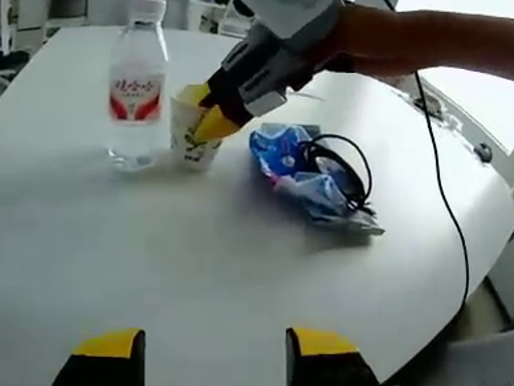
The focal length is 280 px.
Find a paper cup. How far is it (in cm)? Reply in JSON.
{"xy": [191, 154], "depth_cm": 29.3}
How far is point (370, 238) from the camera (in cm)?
29.8
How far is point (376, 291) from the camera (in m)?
0.243
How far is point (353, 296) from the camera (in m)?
0.232
